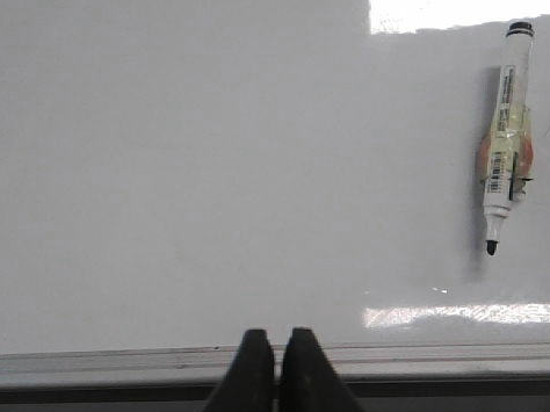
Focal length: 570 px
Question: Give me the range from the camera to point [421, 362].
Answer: 31.4 cm, roughly.

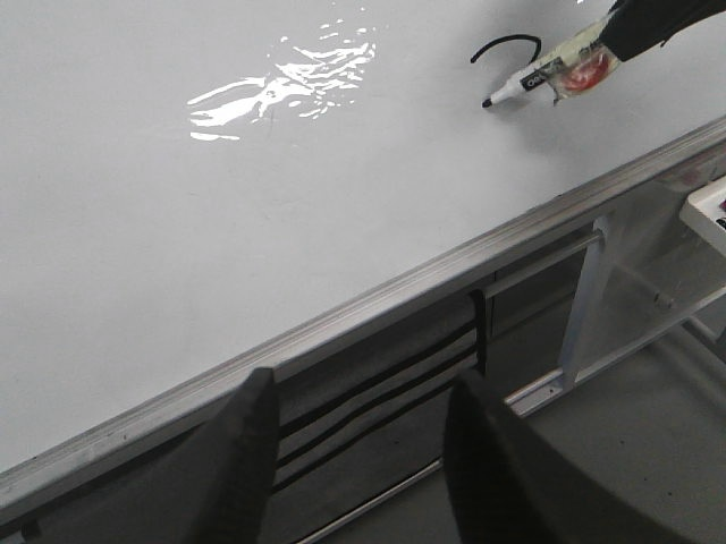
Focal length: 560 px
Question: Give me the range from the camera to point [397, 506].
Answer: 106.8 cm, roughly.

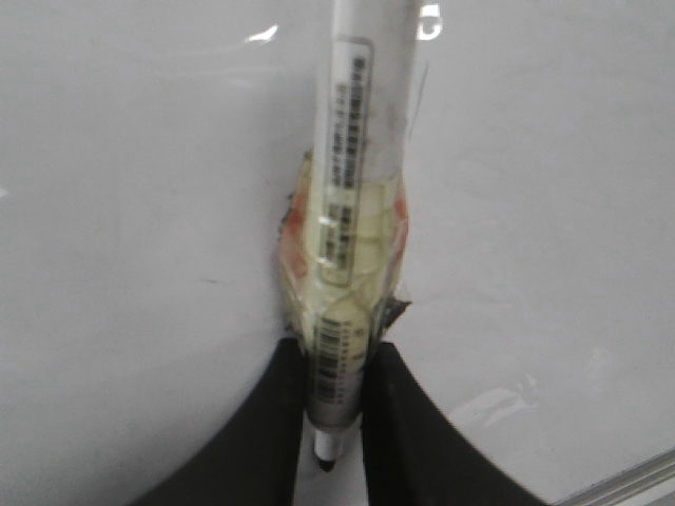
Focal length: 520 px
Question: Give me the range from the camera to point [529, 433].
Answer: 14.9 cm, roughly.

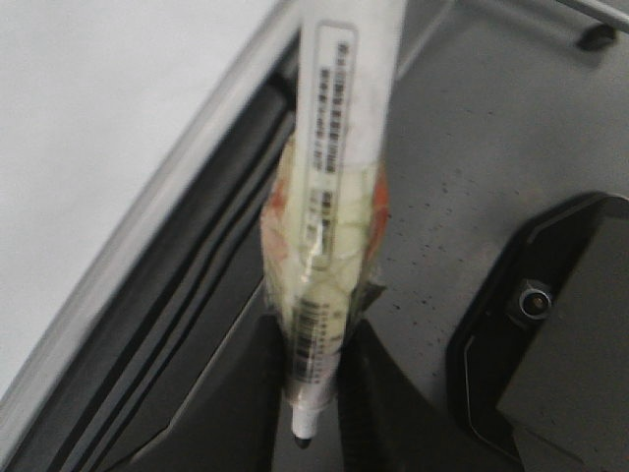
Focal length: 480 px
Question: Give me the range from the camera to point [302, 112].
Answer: 7.7 cm, roughly.

